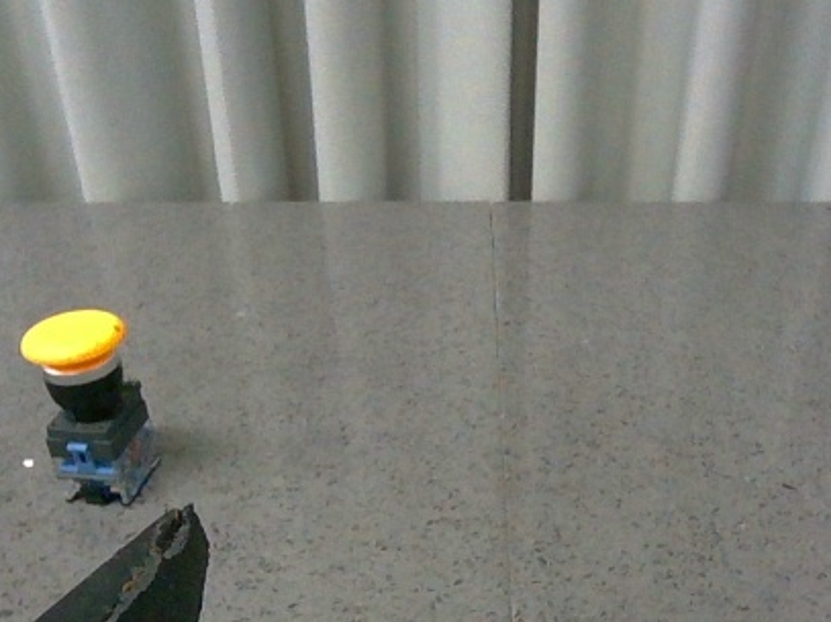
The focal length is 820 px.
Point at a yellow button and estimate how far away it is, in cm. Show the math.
Location: (82, 337)
Endpoints: (23, 339), (121, 339)
Apparent size = 121 − 23 = 98 px
True size ≈ 3.7 cm
Depth = focal length × true size / apparent size = 820 × 3.7 / 98 = 31.0 cm
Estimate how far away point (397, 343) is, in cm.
46.4
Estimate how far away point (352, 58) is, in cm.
62.6
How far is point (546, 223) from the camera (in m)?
0.620
